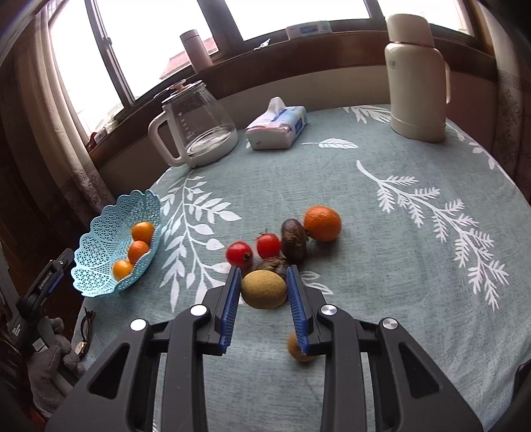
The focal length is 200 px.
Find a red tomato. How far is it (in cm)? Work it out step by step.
Location: (238, 254)
Opposite edges: (225, 254), (252, 254)
Span in pixels = 252 - 225 = 27 px
Physical span ≈ 2.9 cm
Depth = focal length × physical span / span in pixels = 200 × 2.9 / 27 = 21.5 cm
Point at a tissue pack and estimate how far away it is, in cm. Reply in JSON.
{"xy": [277, 128], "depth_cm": 36.0}
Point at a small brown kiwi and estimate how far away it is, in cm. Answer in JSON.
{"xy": [294, 240], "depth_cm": 18.2}
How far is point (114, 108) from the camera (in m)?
0.696
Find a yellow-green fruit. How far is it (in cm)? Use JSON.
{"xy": [264, 290], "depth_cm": 11.3}
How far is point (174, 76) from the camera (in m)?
0.613
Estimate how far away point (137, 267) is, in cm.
21.6
